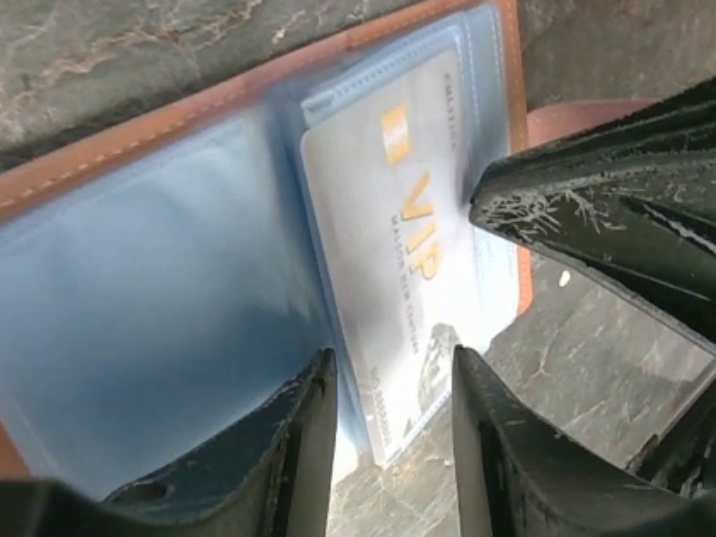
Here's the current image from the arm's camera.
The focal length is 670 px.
The image puts the spot at pixel (x=202, y=24) at a depth of 11.8 cm.
From the viewpoint of this photo, the spot at pixel (x=179, y=415) is 13.3 cm away.
The spot at pixel (x=259, y=377) has a depth from the camera of 14.5 cm.
Measured in 3D, the distance from the spot at pixel (x=87, y=251) to the spot at pixel (x=109, y=394) is 2.7 cm.
A straight line from the spot at pixel (x=259, y=377) to the spot at pixel (x=496, y=409) would be 5.9 cm long.
